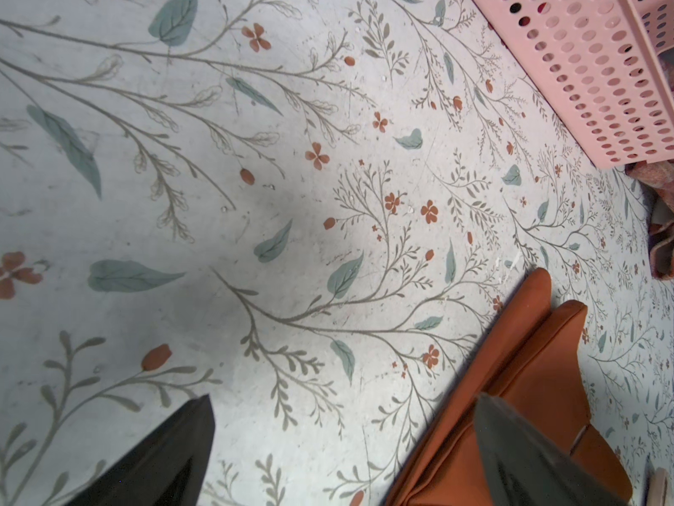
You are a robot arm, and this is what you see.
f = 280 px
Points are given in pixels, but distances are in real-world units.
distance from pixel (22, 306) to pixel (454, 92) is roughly 28 centimetres
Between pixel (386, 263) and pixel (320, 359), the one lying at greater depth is pixel (386, 263).
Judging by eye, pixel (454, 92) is 23 centimetres from the camera.
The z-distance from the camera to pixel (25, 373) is 10 centimetres.
